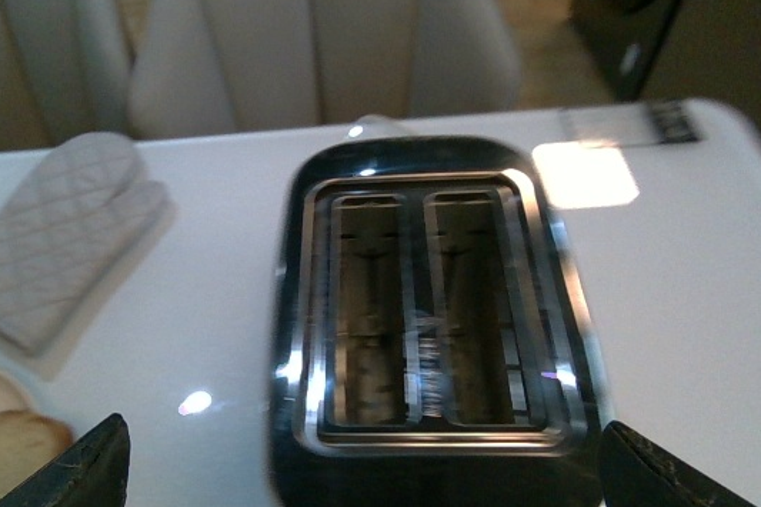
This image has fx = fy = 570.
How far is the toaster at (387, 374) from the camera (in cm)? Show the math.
True size ~ 14.9 cm
Edge pixels: (270, 374), (600, 374)
Apparent size = 600 - 270 = 330 px
Distance from the camera = focal length * true size / apparent size = 570 * 14.9 / 330 = 25.7 cm
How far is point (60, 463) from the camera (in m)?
0.083
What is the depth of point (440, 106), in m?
0.759
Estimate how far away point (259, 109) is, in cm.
78.6
